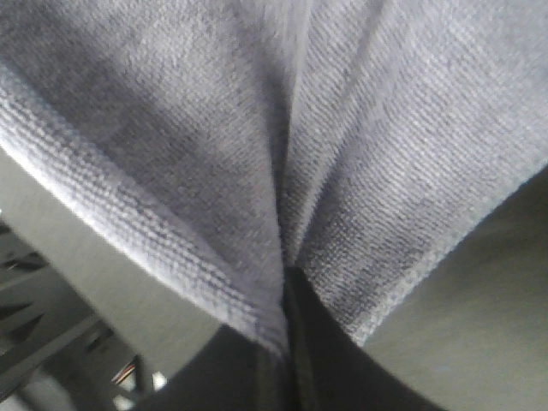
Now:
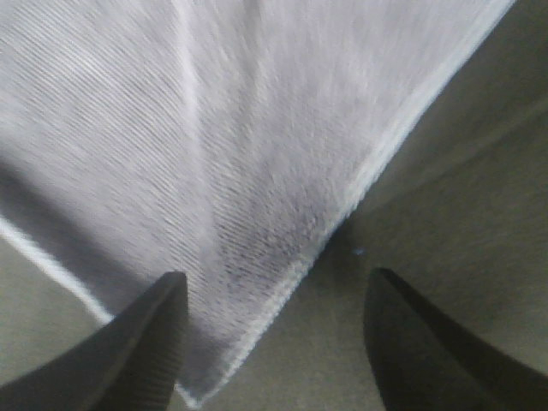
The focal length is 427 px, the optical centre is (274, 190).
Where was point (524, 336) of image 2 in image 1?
[401, 365]
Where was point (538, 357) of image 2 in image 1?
[408, 382]
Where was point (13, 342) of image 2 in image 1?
[97, 241]
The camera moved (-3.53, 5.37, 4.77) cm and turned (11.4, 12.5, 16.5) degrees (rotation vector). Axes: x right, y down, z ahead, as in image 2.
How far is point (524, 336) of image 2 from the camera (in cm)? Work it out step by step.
In image 1: (401, 365)
Lens distortion: small
Corrected for the turn = (401, 365) rotated by (-11.4, -12.5, -16.5) degrees = (371, 426)
Shift in x = 371 − 524 = -153 px
Pixels from centre = 371 − 274 = 97 px
Depth = (focal length × move right − pixels from centre × move ahead) / shift = (427 × (-3.53) − 97 × 4.77) / (-153) = (-1507.31 − 462.69) / (-153) = -1970 / (-153) = 12.9 cm
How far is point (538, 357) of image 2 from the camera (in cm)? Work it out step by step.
In image 1: (408, 382)
Lens distortion: small
Corrected for the turn = (408, 382) rotated by (-11.4, -12.5, -16.5) degrees = (383, 442)
Shift in x = 383 − 538 = -155 px
Pixels from centre = 383 − 274 = 109 px
Depth = (focal length × move right − pixels from centre × move ahead) / shift = (427 × (-3.53) − 109 × 4.77) / (-155) = (-1507.31 − 519.93) / (-155) = -2027.24 / (-155) = 13.1 cm
